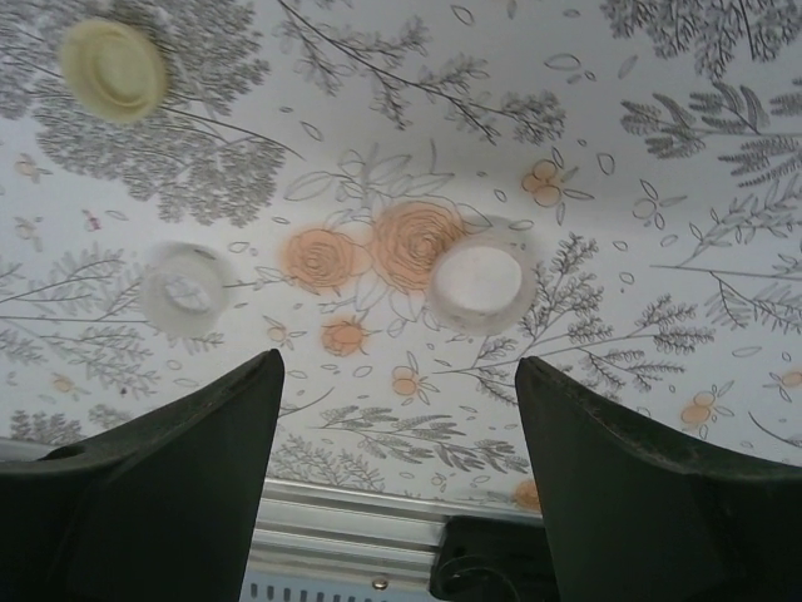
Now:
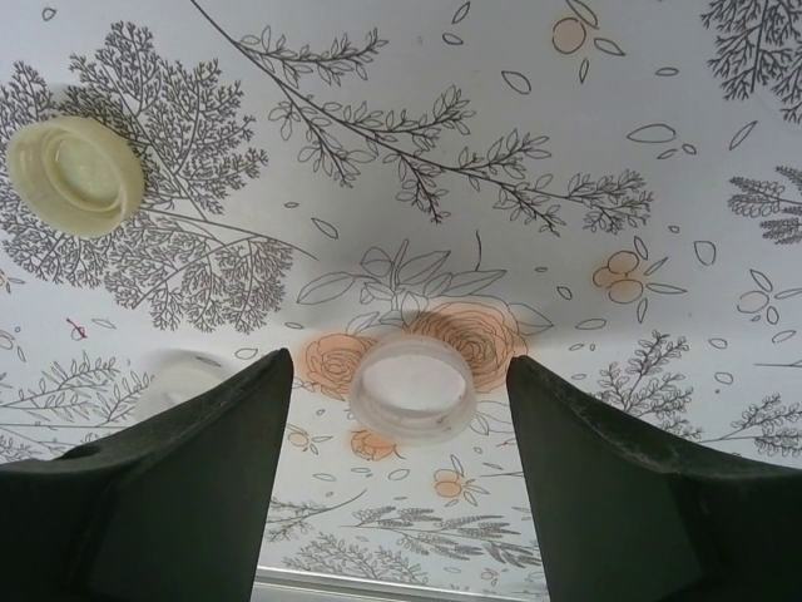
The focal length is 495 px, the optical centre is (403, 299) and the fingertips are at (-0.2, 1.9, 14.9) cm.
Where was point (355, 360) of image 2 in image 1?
[330, 255]
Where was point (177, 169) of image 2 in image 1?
[195, 74]
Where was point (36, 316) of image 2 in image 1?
[57, 207]
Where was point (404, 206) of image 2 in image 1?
[375, 114]
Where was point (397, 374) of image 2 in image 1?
[365, 270]
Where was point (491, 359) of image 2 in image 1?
[442, 255]
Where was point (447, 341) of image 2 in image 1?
[407, 238]
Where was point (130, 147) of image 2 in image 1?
[159, 52]
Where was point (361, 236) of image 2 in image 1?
[340, 139]
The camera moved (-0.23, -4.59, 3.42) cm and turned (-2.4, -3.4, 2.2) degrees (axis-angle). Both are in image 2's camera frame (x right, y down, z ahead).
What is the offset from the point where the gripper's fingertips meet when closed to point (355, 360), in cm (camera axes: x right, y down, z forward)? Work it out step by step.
Same point in image 1: (330, 255)
Lens distortion: small
Corrected for the turn = (330, 255) rotated by (2.4, 3.4, -2.2) degrees = (358, 237)
Shift in y = 237 − 360 = -123 px
Pixels from centre = 237 − 299 = -62 px
Depth = (focal length × move down − pixels from centre × move ahead) / shift = (495 × (-4.59) − (-62) × 3.42) / (-123) = (-2272.05 − (-212.04)) / (-123) = -2060.01 / (-123) = 16.7 cm
Right of the camera = (x − centre x) × depth / focal length = (355 − 403) × 16.7 / 495 = -1.6 cm
Down from the camera = (y − centre y) × depth / focal length = (360 − 299) × 16.7 / 495 = 2.1 cm
Offset = (right, down, depth) − fingertips = (-1.6, 2.1, 16.7) − (-0.2, 1.9, 14.9) = (-1.4, 0.2, 1.8) cm
Is that point where the fingertips would close? maybe
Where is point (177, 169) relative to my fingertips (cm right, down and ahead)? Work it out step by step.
Same point in image 1: (195, 74)
Lens distortion: small
Corrected for the turn = (195, 74) rotated by (2.4, 3.4, -2.2) degrees = (216, 62)
Shift in y = 62 − 169 = -107 px
Pixels from centre = 62 − 299 = -237 px
Depth = (focal length × move down − pixels from centre × move ahead) / shift = (495 × (-4.59) − (-237) × 3.42) / (-107) = (-2272.05 − (-810.54)) / (-107) = -1461.51 / (-107) = 13.7 cm
Right of the camera = (x − centre x) × depth / focal length = (177 − 403) × 13.7 / 495 = -6.3 cm
Down from the camera = (y − centre y) × depth / focal length = (169 − 299) × 13.7 / 495 = -3.6 cm
Offset = (right, down, depth) − fingertips = (-6.3, -3.6, 13.7) − (-0.2, 1.9, 14.9) = (-6.1, -5.5, -1.2) cm
Is that point where the fingertips would close? no
